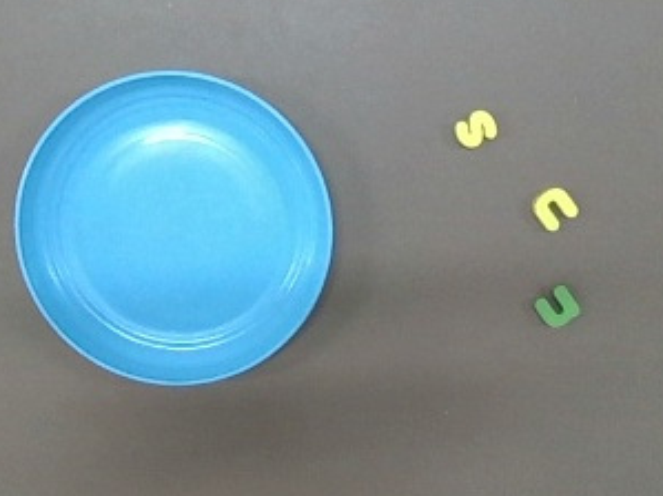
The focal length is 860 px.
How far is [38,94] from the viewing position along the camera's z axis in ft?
1.750

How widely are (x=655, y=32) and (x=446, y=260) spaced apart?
7.51 inches

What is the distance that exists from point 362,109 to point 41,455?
316 millimetres

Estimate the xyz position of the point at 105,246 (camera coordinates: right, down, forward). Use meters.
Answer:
(-0.146, -0.001, 0.546)

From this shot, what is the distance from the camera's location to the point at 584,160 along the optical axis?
55.4cm

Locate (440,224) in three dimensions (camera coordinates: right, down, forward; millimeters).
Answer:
(69, -15, 557)

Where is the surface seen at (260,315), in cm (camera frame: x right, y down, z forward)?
(-4.6, 4.3, 55.1)

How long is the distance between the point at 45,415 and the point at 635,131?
1.400ft

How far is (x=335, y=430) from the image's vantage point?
1.895 feet

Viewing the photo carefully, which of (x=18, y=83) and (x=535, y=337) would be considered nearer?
(x=18, y=83)

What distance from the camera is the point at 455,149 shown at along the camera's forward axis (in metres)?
0.550

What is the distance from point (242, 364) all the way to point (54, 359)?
130 mm

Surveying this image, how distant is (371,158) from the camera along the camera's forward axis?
1.801 feet

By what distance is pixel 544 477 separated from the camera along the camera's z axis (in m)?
0.588

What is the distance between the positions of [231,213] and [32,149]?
0.135 m

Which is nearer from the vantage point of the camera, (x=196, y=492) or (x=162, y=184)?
(x=162, y=184)

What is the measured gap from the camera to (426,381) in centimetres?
57.4

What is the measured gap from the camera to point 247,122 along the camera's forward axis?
0.534 m

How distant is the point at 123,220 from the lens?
0.545 meters

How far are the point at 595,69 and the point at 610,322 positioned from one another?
0.535 ft

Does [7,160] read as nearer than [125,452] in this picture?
Yes
